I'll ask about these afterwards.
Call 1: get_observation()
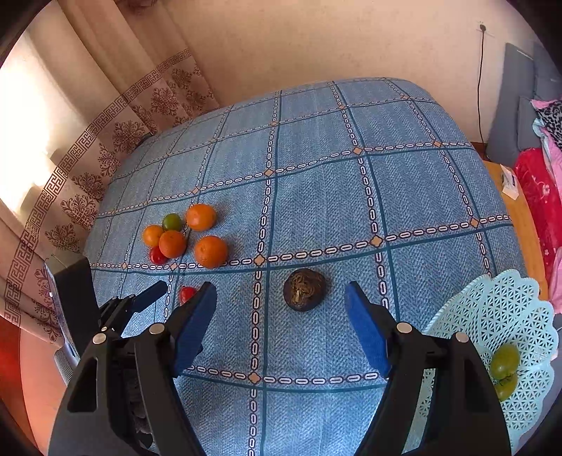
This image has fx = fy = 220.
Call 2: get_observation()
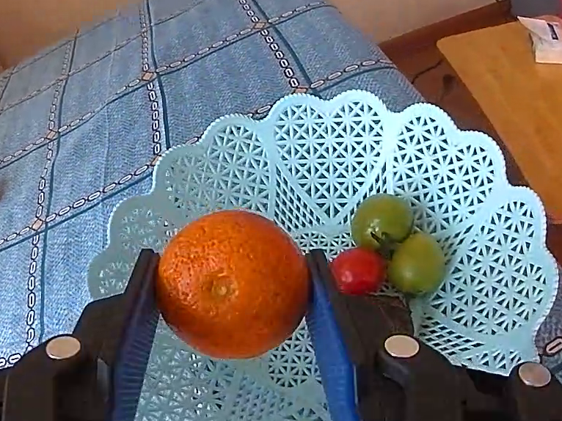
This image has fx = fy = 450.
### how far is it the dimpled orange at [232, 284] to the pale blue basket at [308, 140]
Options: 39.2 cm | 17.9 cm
17.9 cm

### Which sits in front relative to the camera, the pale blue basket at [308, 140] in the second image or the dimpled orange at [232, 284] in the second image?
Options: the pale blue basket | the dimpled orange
the dimpled orange

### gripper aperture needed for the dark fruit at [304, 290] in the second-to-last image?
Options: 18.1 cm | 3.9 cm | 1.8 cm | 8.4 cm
3.9 cm

